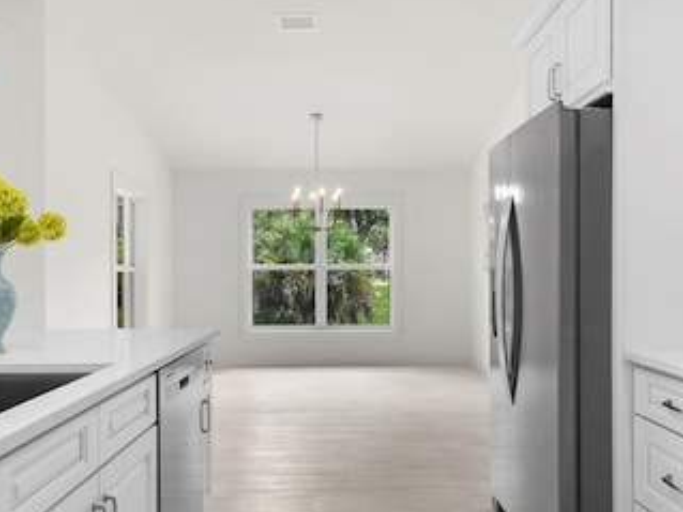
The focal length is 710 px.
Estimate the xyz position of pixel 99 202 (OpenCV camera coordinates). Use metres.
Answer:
(-1.95, -0.43, 5.82)

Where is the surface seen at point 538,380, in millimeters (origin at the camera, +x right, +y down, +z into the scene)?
(721, 454, 2578)

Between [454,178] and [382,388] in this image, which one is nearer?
[382,388]

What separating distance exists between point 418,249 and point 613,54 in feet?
19.9

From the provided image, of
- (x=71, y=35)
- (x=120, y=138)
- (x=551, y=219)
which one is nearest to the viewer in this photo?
(x=551, y=219)

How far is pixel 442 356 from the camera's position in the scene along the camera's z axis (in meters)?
8.41

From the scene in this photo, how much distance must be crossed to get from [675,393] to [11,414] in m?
1.76

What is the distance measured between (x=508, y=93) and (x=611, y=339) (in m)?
4.36

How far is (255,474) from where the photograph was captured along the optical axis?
13.0ft

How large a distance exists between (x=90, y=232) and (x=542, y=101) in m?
3.69

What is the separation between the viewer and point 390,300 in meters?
8.54

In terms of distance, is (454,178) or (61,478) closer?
(61,478)

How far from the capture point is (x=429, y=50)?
560 cm

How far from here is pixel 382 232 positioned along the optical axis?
28.3 ft

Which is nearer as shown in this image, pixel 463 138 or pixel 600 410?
pixel 600 410

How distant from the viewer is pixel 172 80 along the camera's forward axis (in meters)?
6.14

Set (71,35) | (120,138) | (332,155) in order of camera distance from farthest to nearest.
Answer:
(332,155) > (120,138) > (71,35)

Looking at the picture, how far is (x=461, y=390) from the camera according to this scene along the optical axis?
6.54 metres

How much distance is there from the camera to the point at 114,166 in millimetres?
6226

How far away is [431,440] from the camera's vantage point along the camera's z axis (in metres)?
4.72

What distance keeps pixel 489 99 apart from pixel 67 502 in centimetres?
573

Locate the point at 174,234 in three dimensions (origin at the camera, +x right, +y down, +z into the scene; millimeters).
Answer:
(-1968, -249, 8491)

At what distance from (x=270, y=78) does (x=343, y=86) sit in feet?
2.13
